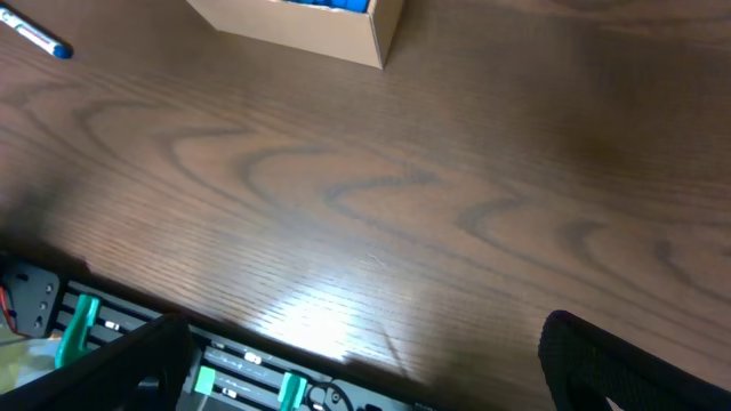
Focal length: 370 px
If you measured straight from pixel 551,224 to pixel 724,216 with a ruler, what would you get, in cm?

14.5 cm.

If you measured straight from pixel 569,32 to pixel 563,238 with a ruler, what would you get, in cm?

19.6 cm.

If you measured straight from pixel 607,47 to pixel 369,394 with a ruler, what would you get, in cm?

39.0 cm.

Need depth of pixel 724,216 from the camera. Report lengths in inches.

12.7 in.

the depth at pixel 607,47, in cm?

34.5 cm.

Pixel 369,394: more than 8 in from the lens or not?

Yes.

